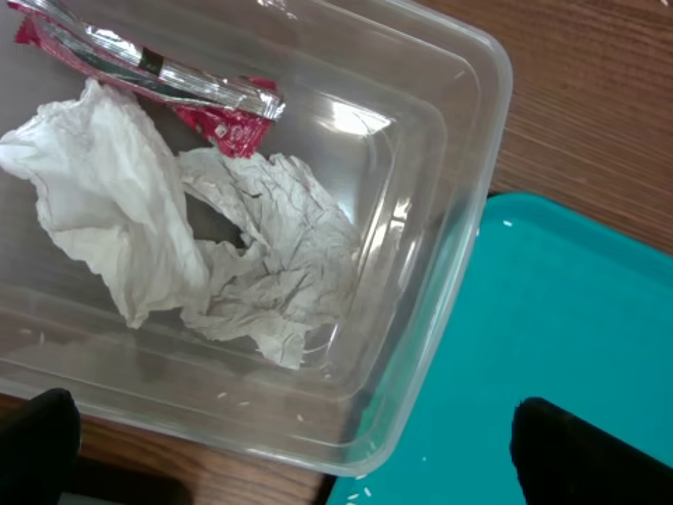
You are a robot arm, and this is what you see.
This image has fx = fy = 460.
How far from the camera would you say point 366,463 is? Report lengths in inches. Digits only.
7.3
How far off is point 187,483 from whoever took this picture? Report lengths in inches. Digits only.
10.9
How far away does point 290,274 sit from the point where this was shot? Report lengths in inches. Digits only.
10.1
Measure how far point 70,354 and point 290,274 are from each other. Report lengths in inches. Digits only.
5.5
